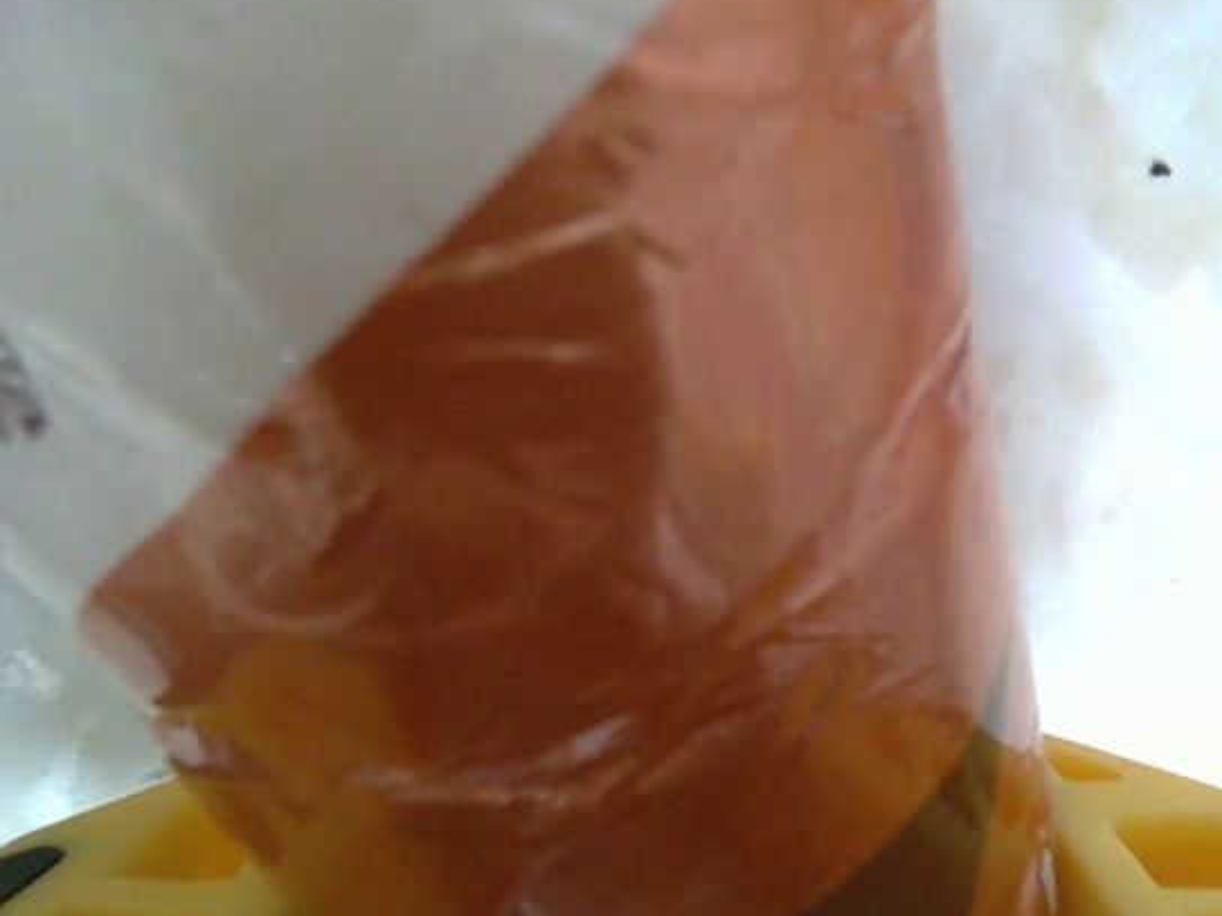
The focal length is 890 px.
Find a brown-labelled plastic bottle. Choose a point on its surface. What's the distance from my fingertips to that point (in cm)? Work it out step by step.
Where the fingertips would meet: pixel (712, 764), depth ≈ 9.4 cm
Brown-labelled plastic bottle: pixel (631, 570), depth ≈ 7.4 cm
Ahead = object depth − fingertip depth = 7.4 − 9.4 = -2.0 cm
Right of the fingertips ≈ -0.7 cm
Down from the fingertips ≈ -2.3 cm
Distance = √(ahead² + right² + down²) = √((-2.0)² + (-0.7)² + (-2.3)²) = 3.1 cm
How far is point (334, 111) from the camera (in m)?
0.087
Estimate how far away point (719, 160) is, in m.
0.093
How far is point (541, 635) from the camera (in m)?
0.068
